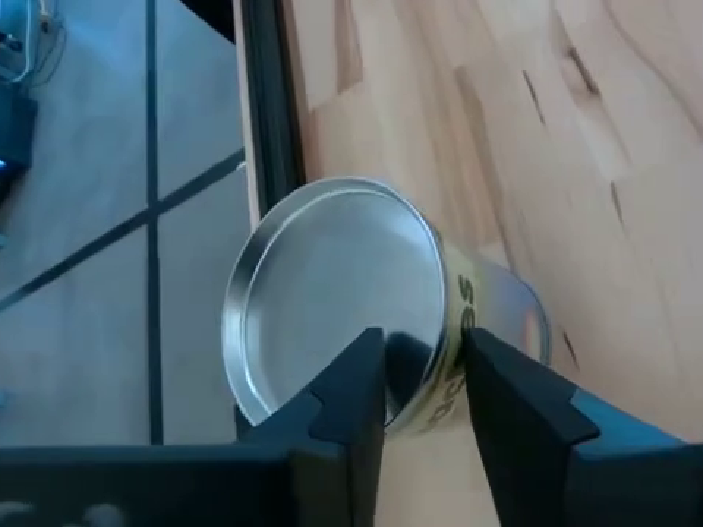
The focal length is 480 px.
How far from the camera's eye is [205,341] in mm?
1603

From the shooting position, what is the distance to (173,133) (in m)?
2.003

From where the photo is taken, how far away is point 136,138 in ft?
7.138

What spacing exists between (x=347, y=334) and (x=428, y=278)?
24 millimetres

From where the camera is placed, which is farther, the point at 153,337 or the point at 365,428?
the point at 153,337

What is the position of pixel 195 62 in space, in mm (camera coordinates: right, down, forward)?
(-649, -842, 2027)

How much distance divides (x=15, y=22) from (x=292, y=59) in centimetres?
385.7

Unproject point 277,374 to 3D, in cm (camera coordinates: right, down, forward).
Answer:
(-1.9, 2.9, 12.3)

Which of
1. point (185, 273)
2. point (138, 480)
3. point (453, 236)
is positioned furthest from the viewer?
point (185, 273)

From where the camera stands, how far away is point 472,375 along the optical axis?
0.317ft

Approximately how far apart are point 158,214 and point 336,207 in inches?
77.70

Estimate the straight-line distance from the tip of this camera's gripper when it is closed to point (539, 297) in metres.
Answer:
0.092

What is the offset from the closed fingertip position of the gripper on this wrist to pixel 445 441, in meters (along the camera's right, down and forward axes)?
(0.022, 0.052, 0.082)

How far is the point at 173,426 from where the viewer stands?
160.7 centimetres

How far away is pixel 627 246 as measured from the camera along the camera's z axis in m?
0.167

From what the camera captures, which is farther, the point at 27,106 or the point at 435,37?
the point at 27,106

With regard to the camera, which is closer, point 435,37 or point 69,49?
point 435,37

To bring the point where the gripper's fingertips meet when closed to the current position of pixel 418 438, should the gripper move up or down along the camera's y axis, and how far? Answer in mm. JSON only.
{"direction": "down", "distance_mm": 54}

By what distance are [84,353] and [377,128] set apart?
2159 mm

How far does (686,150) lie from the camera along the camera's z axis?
16.2cm

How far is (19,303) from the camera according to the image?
2.515 m

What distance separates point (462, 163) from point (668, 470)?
18.7 cm

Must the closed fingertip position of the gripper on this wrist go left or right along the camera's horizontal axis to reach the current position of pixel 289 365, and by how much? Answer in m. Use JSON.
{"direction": "left", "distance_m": 0.033}

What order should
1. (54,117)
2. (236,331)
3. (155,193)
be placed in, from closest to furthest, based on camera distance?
1. (236,331)
2. (155,193)
3. (54,117)

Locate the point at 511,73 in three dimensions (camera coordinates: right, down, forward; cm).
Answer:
(7.2, -8.5, 20.9)

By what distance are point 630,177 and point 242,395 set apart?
156 mm

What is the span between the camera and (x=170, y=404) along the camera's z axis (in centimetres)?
164.1
